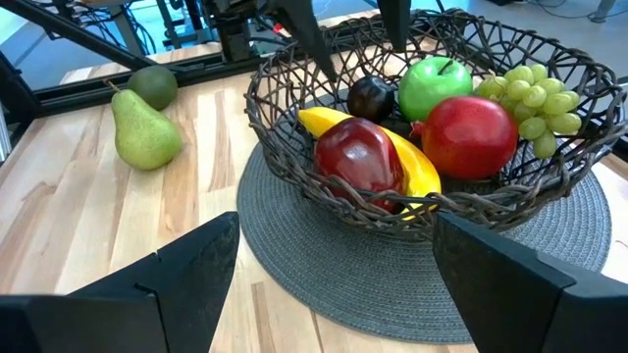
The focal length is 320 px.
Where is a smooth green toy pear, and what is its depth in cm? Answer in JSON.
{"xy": [149, 143], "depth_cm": 37.3}
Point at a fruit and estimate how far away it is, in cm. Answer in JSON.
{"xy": [151, 82], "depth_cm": 48.0}
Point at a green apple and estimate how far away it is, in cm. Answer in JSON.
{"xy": [428, 86], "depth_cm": 33.5}
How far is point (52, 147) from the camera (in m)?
0.465
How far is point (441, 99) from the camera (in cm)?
33.1
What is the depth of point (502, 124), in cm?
26.7
